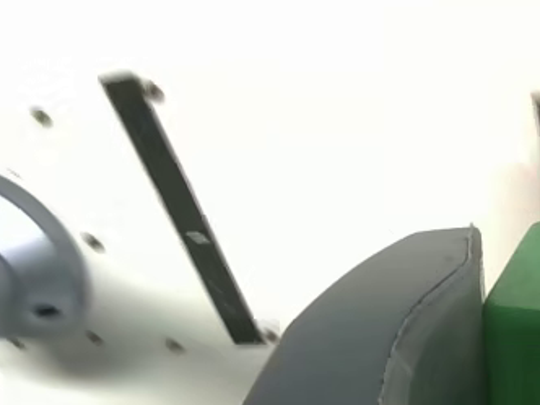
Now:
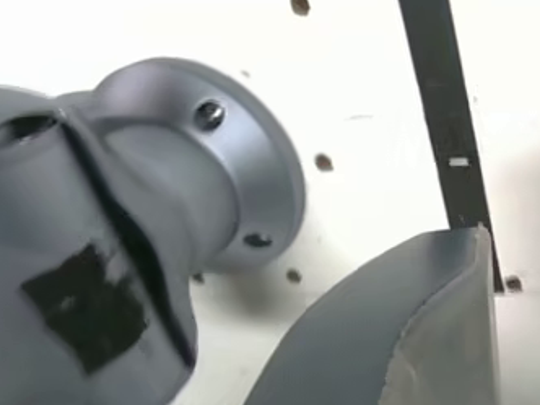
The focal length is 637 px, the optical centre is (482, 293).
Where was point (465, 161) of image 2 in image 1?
[203, 238]
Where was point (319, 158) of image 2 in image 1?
[91, 241]
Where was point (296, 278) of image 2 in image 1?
[98, 341]
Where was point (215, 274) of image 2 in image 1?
[30, 340]
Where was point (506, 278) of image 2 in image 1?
[264, 334]
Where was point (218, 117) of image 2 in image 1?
out of view
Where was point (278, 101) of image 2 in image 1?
[45, 194]
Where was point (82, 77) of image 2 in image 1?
out of view
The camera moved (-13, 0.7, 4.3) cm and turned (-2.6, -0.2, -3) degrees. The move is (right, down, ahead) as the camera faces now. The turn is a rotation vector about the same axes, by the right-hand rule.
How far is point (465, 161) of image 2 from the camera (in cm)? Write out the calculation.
In image 1: (203, 238)
Lens distortion: small
Without the rotation = (203, 238) rotated by (2.6, 0.2, 3) degrees = (208, 194)
Disparity in x = 208 − 465 = -257 px
Pixels from centre = 208 − 482 = -274 px
Depth = (focal length × move right − pixels from centre × move ahead) ÷ disparity = (637 × (-13) − (-274) × 4.3) ÷ (-257) = (-8281 − (-1178.2)) ÷ (-257) = -7102.8 ÷ (-257) = 27.6 cm
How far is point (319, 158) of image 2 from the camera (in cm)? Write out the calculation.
In image 1: (91, 241)
Lens distortion: small
Without the rotation = (91, 241) rotated by (2.6, 0.2, 3) degrees = (96, 191)
Disparity in x = 96 − 319 = -223 px
Pixels from centre = 96 − 482 = -386 px
Depth = (focal length × move right − pixels from centre × move ahead) ÷ disparity = (637 × (-13) − (-386) × 4.3) ÷ (-223) = (-8281 − (-1659.8)) ÷ (-223) = -6621.2 ÷ (-223) = 29.7 cm
